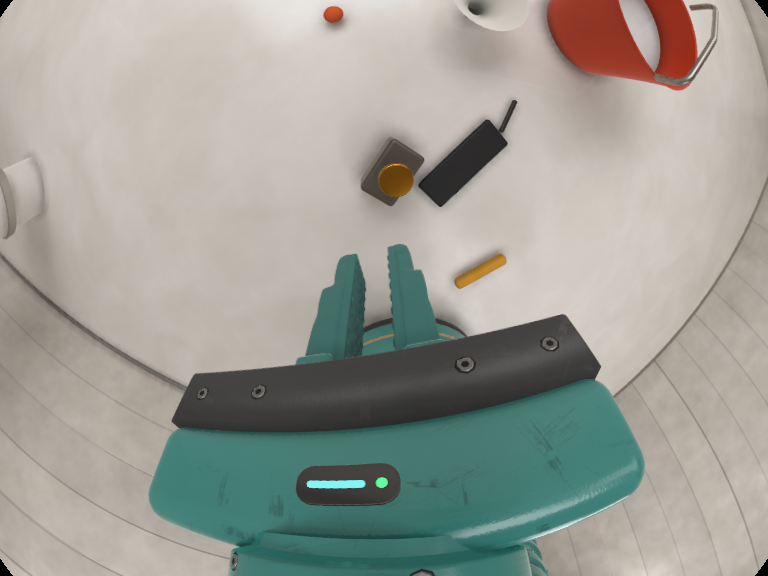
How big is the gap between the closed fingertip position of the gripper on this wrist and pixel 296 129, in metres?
0.609

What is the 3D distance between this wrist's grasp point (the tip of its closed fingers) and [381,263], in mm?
665

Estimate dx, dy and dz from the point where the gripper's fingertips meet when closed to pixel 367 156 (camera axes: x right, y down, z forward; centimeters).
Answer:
(-3.6, -31.1, 49.1)

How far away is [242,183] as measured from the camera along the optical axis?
0.648m

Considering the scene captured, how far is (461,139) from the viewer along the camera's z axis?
628 mm

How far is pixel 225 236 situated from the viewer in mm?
725

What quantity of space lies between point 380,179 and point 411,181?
61mm

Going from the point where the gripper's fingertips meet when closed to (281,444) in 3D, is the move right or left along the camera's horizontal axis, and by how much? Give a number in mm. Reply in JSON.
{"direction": "left", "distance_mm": 17}

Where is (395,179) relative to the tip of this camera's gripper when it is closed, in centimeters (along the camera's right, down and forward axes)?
(2.7, -20.0, 37.3)

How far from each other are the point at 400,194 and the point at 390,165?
0.063m

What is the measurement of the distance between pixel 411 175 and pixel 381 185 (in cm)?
6.2

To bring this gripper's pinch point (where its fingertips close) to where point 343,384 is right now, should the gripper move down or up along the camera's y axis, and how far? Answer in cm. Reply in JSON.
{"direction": "down", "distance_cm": 3.4}

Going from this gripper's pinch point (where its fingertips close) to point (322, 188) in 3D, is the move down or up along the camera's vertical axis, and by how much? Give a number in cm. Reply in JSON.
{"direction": "up", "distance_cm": 24.1}

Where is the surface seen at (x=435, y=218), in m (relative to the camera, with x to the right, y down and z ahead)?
(0.140, -0.189, 0.747)

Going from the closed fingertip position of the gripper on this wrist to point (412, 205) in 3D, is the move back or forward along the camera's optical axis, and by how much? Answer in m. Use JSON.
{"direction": "forward", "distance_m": 0.571}

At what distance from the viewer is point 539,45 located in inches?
18.45

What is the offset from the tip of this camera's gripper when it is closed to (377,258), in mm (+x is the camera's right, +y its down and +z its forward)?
(-14, -72, 653)

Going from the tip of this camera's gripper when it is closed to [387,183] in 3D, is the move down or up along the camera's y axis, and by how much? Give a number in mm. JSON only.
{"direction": "up", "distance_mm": 192}

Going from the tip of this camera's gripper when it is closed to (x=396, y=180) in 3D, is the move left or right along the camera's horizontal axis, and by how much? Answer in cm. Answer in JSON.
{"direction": "right", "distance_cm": 2.9}

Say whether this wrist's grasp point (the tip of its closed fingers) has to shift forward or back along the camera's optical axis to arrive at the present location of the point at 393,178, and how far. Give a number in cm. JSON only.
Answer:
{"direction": "forward", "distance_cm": 37.1}
